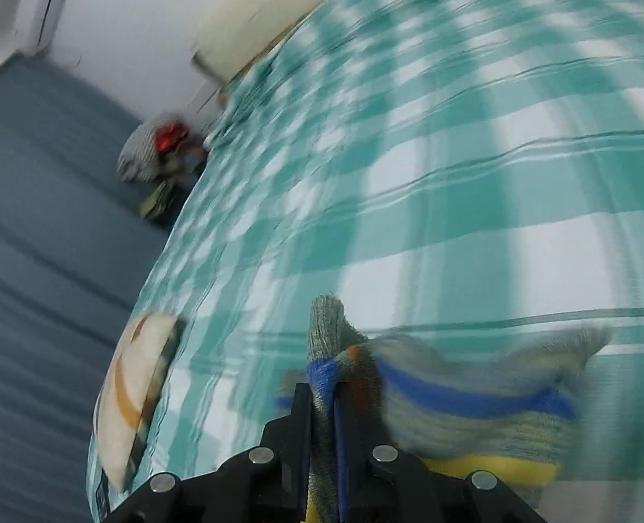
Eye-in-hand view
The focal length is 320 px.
In this image, the depth of the surface at [484, 465] is roughly 0.11 m.
The depth of the surface at [70, 366] is 1.18 m.
Relative to the camera, the surface at [492, 287] sits at a depth of 0.20 m.
The z-distance from the camera to the surface at [498, 191] is 0.24 m.
In the real scene, the surface at [264, 471] and the surface at [484, 465] are separated by 0.11 m, point to point.
The estimated distance from the surface at [492, 287] to the surface at [70, 366] is 1.77 m.
Out of the surface at [264, 471] and the surface at [523, 241], closest to the camera is the surface at [264, 471].
